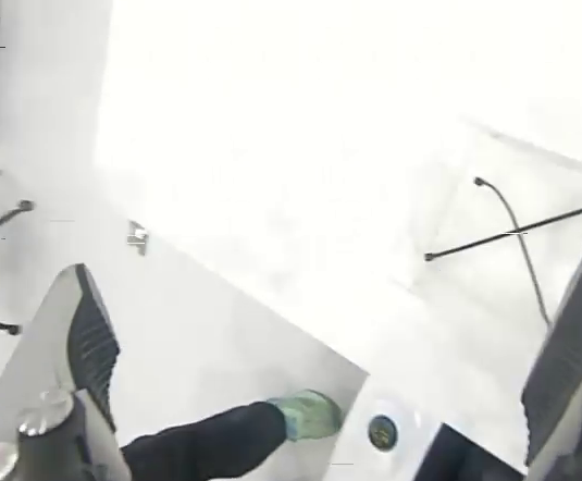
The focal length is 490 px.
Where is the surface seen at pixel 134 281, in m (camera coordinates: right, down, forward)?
(-0.554, 0.145, 1.787)

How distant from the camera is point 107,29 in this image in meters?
1.813

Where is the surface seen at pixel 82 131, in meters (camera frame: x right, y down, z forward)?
(-0.818, -0.436, 1.975)

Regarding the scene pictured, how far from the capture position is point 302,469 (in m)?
1.239

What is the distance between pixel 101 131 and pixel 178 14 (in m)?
0.160

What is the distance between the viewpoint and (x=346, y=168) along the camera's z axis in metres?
0.317

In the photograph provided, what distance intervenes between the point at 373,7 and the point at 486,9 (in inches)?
2.91

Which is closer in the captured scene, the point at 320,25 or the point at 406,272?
the point at 406,272

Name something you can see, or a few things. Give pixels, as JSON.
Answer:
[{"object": "zip tie", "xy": [518, 230]}]

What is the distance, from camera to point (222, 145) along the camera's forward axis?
1.302 ft

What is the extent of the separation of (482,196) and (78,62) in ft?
6.781

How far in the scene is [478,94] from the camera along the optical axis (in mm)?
256

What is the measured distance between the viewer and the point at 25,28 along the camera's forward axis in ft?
7.442

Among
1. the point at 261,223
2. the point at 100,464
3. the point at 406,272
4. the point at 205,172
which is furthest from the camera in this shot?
the point at 205,172

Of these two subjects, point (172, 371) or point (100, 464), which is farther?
point (172, 371)

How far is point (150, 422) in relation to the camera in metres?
1.762

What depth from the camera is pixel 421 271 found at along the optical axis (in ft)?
0.933

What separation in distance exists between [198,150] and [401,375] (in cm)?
24.7
